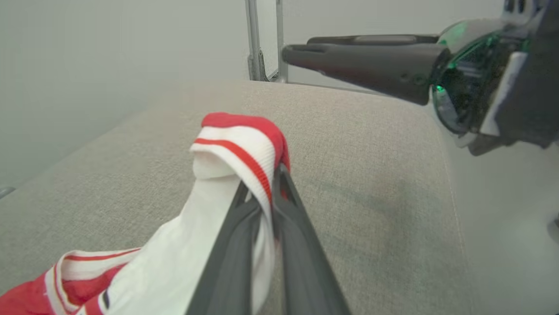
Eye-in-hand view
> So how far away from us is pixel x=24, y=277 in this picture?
16.5 centimetres.
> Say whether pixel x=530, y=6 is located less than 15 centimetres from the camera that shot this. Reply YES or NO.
YES.
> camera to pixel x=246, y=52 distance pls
106.6 centimetres.
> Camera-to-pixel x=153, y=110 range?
39.9 centimetres.
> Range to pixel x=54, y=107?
49.5 centimetres.
